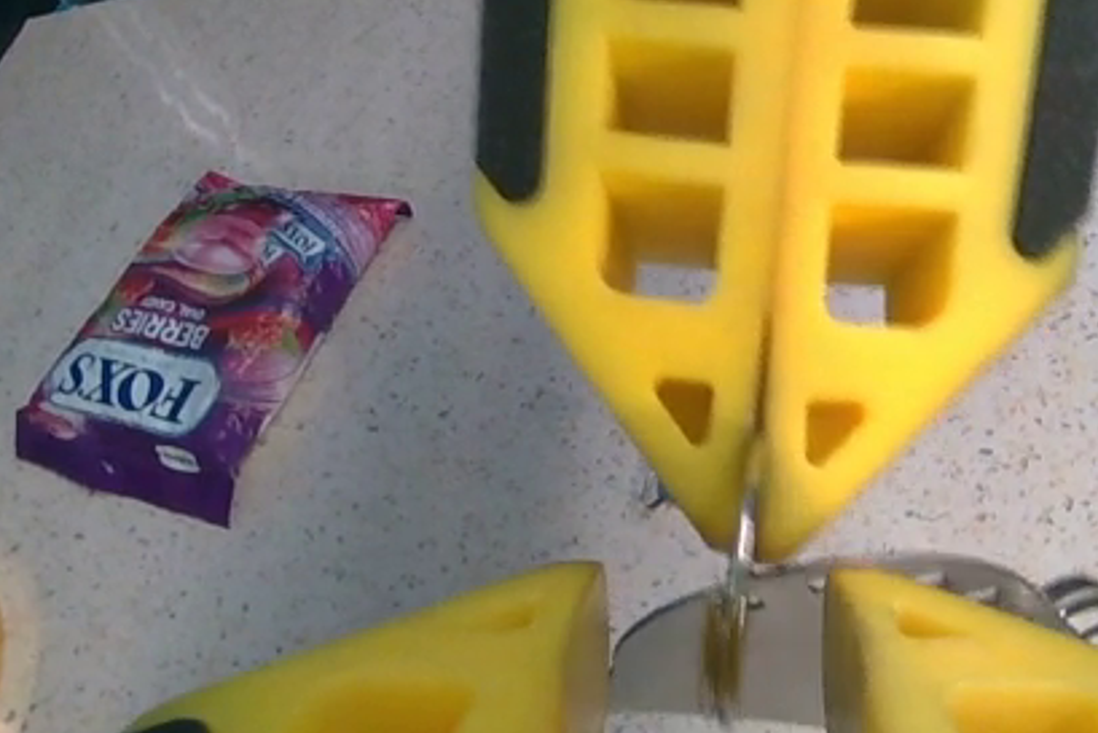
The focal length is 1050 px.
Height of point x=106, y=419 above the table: 2 cm
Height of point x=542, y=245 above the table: 27 cm
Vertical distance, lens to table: 33 cm
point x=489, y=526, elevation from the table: 0 cm
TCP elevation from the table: 24 cm
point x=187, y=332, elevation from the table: 3 cm
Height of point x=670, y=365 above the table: 26 cm
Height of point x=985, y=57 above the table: 27 cm
